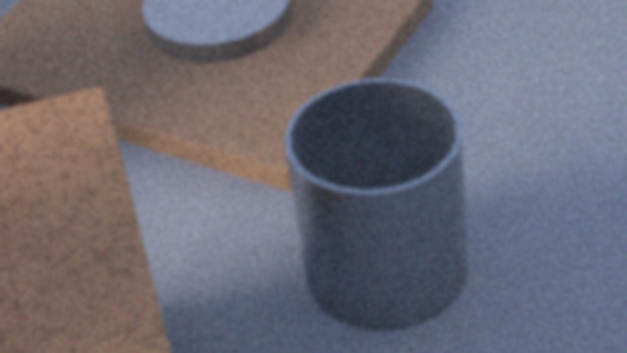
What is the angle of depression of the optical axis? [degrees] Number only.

42

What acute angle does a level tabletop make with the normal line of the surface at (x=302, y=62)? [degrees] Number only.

90

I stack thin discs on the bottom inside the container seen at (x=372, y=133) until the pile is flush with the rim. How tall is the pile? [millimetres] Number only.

41

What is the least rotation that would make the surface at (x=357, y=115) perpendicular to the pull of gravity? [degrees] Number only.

90

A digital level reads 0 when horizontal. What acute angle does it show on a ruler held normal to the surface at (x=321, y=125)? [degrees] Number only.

0

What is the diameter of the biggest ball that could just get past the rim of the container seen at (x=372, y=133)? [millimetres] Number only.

42

